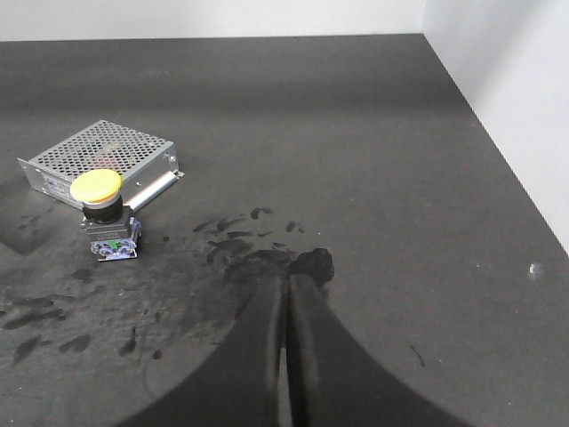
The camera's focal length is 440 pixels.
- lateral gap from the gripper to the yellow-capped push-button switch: Left: 14 cm.
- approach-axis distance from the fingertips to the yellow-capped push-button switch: 22 cm.
